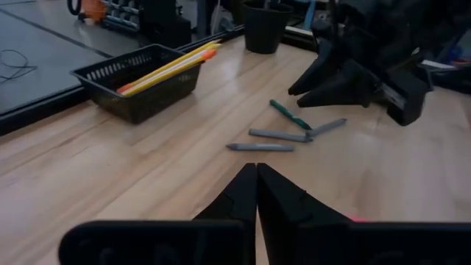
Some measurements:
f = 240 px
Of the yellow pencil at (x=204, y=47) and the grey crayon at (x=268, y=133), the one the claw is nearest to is the grey crayon.
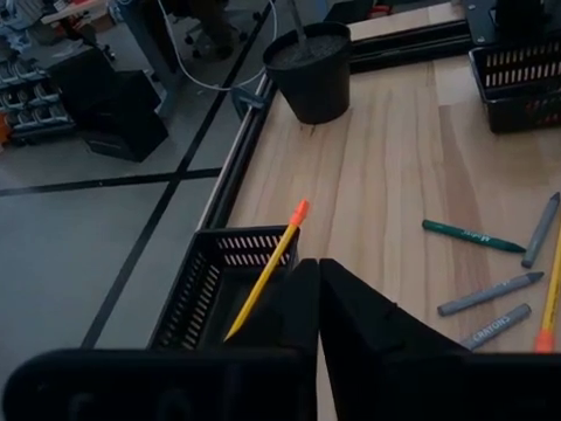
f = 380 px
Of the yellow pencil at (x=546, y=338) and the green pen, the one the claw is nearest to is the yellow pencil.
